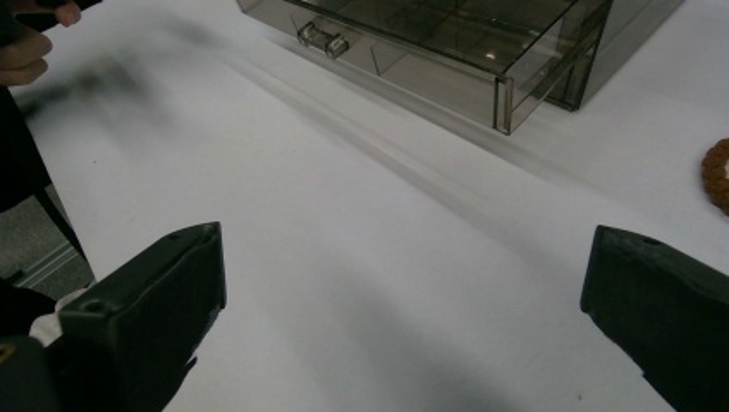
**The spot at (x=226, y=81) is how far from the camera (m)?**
About 0.296 m.

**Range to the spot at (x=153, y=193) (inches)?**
About 9.4 in.

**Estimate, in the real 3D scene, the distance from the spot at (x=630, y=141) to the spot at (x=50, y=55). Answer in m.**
About 0.533 m.

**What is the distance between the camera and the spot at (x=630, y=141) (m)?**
About 0.181 m.

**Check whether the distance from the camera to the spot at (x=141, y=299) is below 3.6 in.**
Yes.

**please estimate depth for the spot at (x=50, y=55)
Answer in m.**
About 0.401 m.

